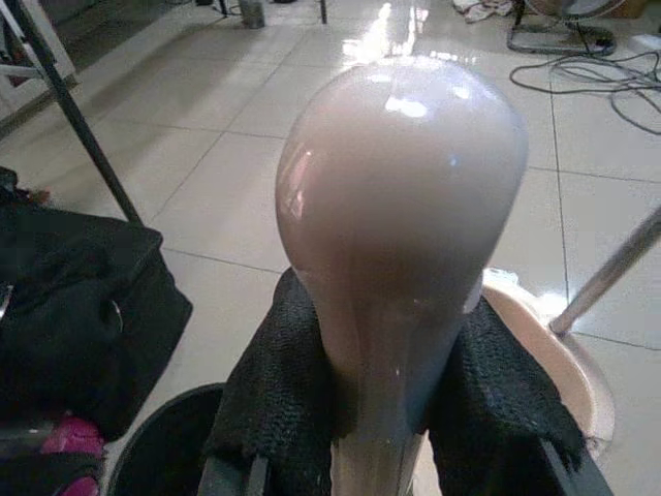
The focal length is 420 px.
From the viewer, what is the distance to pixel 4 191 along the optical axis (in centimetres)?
94.1

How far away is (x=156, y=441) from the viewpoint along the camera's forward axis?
52.1 centimetres

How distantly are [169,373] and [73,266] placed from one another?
0.940ft

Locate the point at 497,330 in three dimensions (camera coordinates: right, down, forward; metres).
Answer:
(0.027, 0.013, 0.069)

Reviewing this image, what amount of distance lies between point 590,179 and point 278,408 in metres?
1.24

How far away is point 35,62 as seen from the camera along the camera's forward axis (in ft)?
2.40

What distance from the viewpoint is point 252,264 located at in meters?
0.98

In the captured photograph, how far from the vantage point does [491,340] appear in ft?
0.22

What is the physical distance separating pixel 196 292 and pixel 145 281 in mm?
204

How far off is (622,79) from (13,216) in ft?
5.81

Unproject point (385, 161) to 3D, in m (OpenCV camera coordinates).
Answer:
(0.007, -0.013, 0.062)

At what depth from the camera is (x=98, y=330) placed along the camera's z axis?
59.8 centimetres

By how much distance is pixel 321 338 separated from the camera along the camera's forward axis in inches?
2.55

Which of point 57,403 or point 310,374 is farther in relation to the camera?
point 57,403

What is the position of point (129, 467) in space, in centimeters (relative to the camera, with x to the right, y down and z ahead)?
(-24.1, 25.5, 49.1)

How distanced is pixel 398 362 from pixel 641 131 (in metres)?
1.50

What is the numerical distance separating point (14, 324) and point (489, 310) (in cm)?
65.4

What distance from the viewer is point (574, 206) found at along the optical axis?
1.02m

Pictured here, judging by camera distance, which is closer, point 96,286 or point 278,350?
point 278,350

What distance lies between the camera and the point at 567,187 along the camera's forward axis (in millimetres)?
1070
